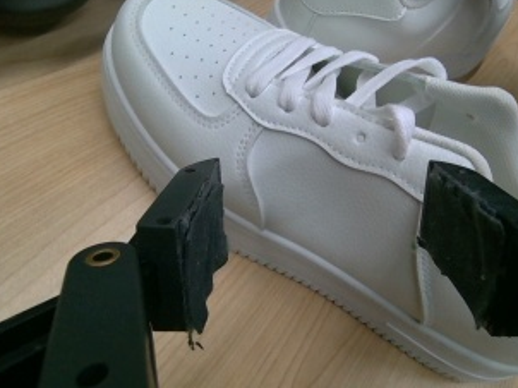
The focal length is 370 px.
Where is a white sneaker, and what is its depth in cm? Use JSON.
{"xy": [223, 88], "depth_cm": 16.0}
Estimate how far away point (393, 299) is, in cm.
16.3
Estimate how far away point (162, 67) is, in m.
0.17
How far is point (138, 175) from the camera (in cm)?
19.3
